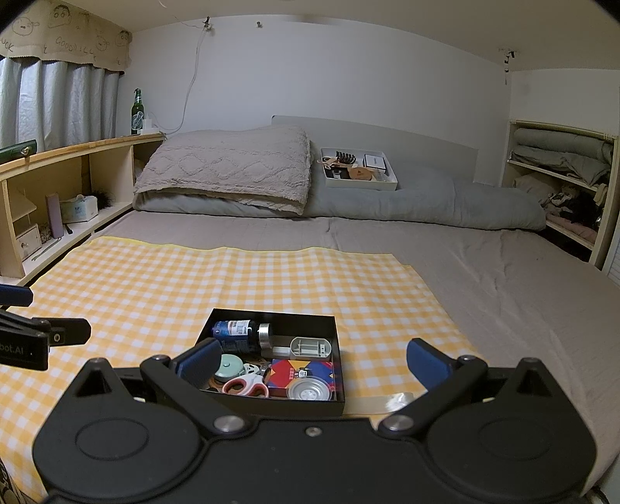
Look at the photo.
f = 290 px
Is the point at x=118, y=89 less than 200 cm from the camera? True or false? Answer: True
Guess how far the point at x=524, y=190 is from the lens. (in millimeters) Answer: 1339 mm from the camera.
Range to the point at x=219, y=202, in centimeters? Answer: It's 105.9 cm away.
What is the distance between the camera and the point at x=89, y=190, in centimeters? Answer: Maybe 97.9 cm.
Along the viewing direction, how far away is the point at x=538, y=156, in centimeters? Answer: The point at x=538, y=156 sits about 115.6 cm away.
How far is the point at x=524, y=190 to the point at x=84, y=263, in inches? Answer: Around 81.0 in, point to point.
